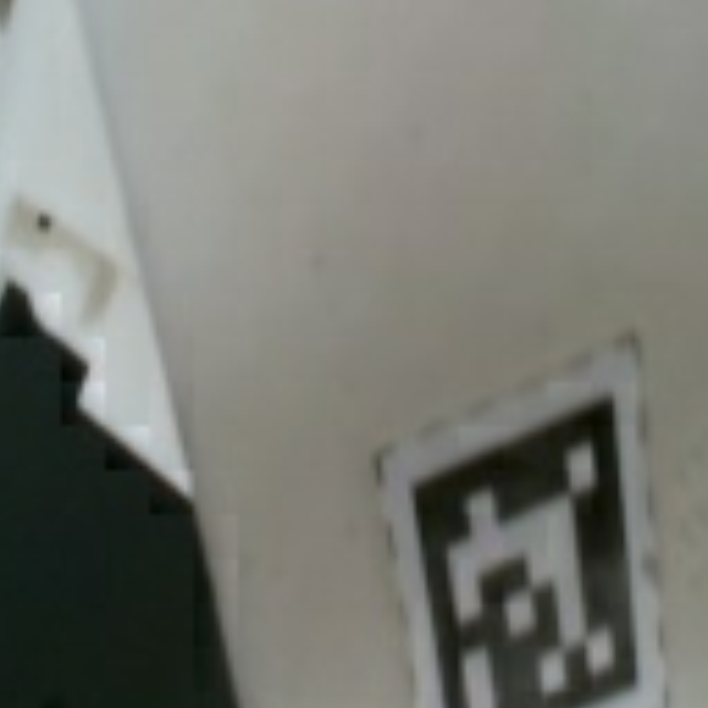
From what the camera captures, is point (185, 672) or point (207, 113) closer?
point (207, 113)

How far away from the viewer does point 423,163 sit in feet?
0.245

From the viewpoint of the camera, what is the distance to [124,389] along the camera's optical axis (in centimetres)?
12.5

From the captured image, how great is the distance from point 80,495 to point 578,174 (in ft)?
0.758

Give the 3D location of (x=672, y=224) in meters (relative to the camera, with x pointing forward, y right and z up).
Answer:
(0.077, 0.029, 0.007)

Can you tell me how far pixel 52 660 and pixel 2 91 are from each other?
0.208 metres

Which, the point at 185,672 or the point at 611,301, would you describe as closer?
the point at 611,301

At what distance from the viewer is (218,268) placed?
76 mm

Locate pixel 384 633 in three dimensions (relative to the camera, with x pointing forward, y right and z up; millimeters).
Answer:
(86, 3, -15)

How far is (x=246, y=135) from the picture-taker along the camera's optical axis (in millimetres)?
74

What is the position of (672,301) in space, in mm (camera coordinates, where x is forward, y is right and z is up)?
(78, 30, 3)

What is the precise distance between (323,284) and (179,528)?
0.216 metres

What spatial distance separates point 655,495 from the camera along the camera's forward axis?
0.083m

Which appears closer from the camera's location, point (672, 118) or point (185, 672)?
point (672, 118)

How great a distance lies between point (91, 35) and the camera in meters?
0.072

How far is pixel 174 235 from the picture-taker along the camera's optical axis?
7.5cm

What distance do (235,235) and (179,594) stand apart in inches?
8.84

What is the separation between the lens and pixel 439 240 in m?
0.076

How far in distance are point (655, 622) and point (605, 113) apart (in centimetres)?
3.2

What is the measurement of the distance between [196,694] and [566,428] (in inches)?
9.35

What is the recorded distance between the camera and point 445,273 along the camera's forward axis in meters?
0.077
